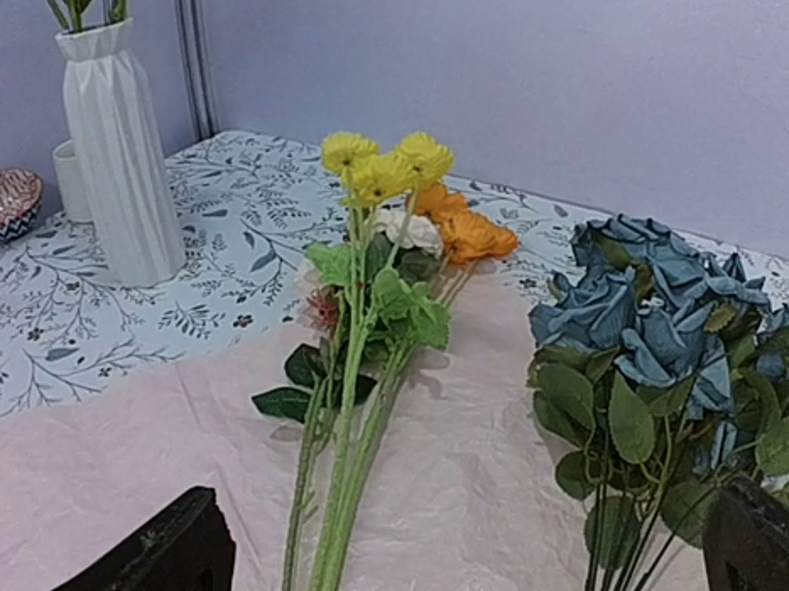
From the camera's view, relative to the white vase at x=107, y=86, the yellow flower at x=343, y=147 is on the right.
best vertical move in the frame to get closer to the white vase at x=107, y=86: up
